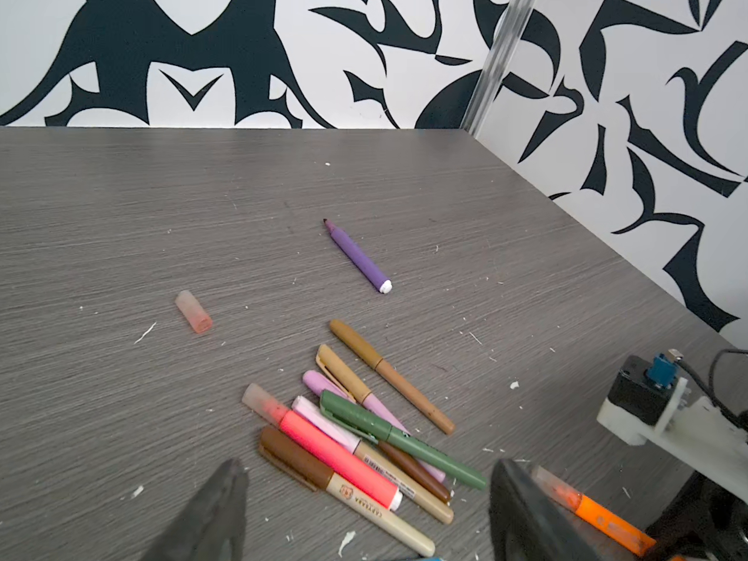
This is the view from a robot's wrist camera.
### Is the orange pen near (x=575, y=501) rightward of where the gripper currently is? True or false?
True

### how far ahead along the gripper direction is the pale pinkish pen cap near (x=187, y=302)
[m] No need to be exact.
0.23 metres

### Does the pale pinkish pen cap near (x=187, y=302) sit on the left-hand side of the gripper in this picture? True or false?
True

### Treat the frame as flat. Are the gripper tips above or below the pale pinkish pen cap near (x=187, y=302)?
Below

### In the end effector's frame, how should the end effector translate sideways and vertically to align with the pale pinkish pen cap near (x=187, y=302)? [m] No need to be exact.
Left: 0.15 metres; down: 0.10 metres

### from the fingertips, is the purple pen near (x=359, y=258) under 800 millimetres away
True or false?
True

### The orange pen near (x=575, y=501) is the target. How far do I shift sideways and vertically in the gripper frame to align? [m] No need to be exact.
Right: 0.16 metres; down: 0.21 metres

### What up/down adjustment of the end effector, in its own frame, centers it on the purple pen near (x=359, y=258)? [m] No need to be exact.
Down: 0.11 metres

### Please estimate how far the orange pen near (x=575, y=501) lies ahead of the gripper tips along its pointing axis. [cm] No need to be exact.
13 centimetres

